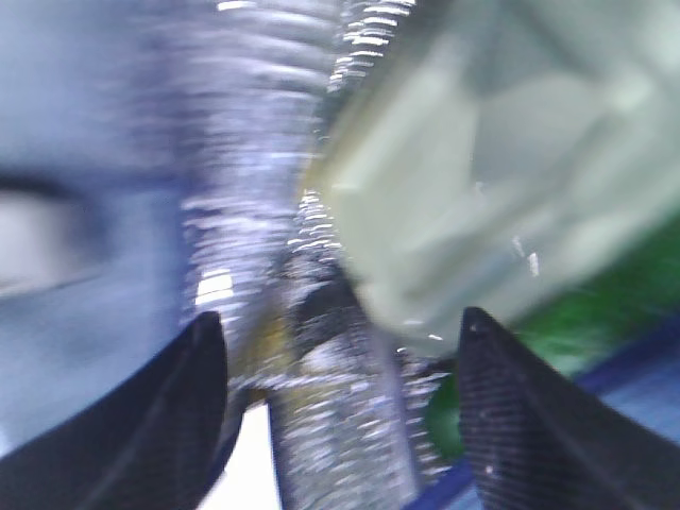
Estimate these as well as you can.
Q: In this picture, how far from the camera is the spot at (x=215, y=354), in metres?
A: 0.110 metres
Q: The spot at (x=607, y=423) or the spot at (x=481, y=422), which one's closer?
A: the spot at (x=607, y=423)
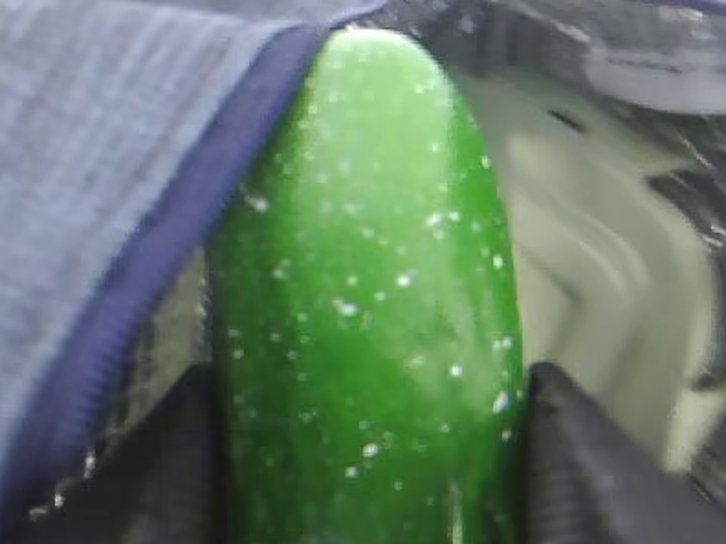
Q: In this picture, how far from the camera is the cucumber near (x=365, y=381), in metres?
A: 0.097 metres
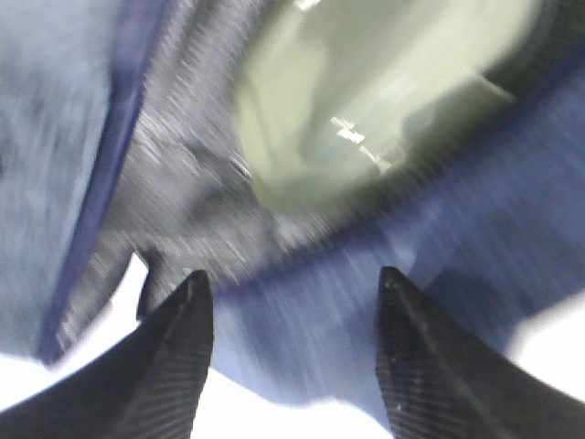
Q: In this picture, how far from the camera is the spot at (x=136, y=335), in metres?
A: 0.085 metres
